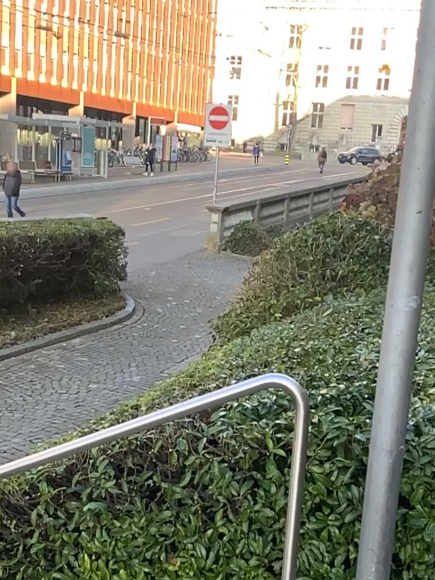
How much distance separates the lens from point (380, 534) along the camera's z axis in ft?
10.3

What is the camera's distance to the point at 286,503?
8.59ft

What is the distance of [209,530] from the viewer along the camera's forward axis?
374 centimetres

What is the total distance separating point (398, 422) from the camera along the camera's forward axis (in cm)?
315

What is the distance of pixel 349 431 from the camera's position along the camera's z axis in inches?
162
